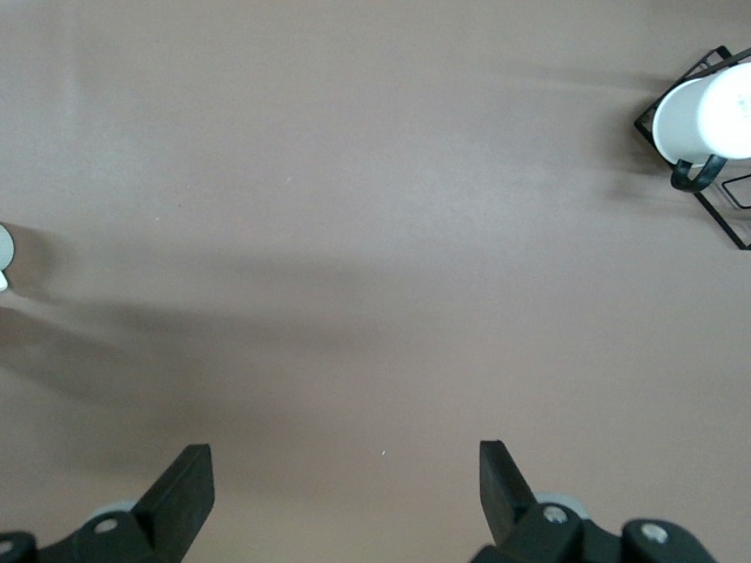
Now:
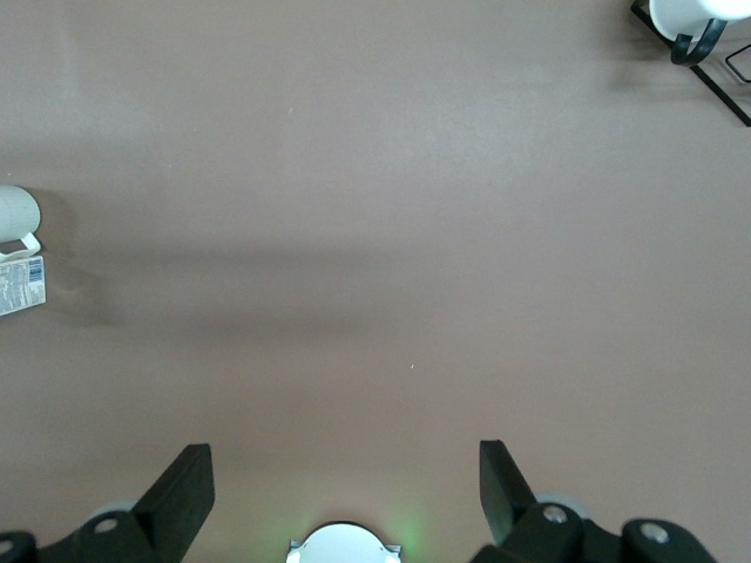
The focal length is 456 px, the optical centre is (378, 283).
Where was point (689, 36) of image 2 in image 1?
[689, 163]
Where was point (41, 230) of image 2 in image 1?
[12, 268]
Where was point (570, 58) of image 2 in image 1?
[573, 162]
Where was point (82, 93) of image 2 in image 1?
[79, 136]
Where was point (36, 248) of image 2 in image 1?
[4, 286]
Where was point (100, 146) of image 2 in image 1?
[88, 190]
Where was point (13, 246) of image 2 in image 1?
out of view
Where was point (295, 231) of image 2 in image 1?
[278, 300]
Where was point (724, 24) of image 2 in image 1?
[724, 161]
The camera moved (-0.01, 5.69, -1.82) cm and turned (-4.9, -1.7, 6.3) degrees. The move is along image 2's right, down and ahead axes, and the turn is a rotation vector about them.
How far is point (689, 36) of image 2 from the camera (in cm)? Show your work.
Same point in image 1: (689, 163)
Lens distortion: small
Without the rotation = (689, 163) rotated by (4.9, 1.7, -6.3) degrees = (701, 81)
Shift in y = 81 - 36 = 45 px
Pixels from centre = 81 - 283 = -202 px
Depth = (focal length · move down - pixels from centre · move ahead) / shift = (456 · 5.69 - (-202) · (-1.82)) / 45 = (2594.64 - 367.64) / 45 = 2227 / 45 = 49.5 cm
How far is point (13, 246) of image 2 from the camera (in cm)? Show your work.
Same point in image 1: out of view, so can't triangulate
Depth ≈ 65.4 cm
